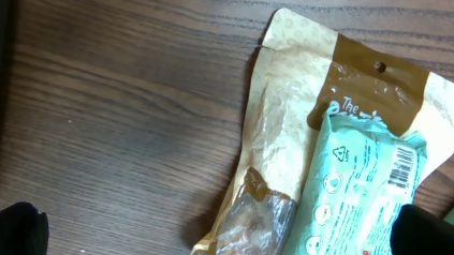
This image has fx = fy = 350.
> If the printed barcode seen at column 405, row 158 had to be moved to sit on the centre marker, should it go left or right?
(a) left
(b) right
a
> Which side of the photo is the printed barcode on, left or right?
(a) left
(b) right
b
